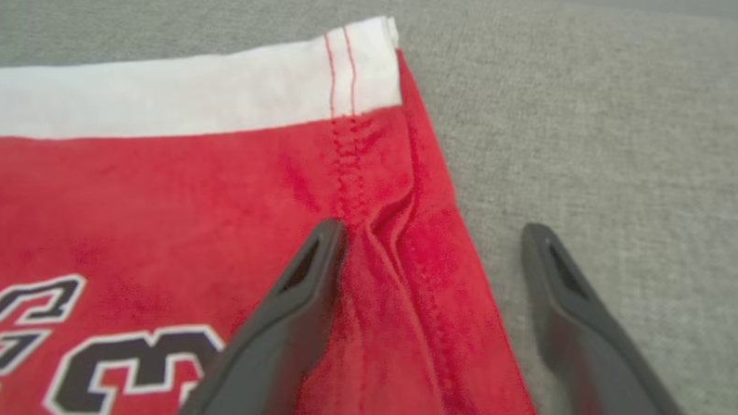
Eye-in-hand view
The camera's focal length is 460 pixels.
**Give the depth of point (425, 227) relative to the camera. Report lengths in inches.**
4.2 in, roughly.

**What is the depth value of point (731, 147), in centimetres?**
That's 10.7 cm.

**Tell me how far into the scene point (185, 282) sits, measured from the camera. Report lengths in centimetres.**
Roughly 10.3 cm from the viewpoint.

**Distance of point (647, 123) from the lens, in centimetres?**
It's 11.7 cm away.

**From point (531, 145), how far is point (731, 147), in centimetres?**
Estimated: 5.3 cm.

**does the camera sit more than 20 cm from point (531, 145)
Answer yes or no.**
No.

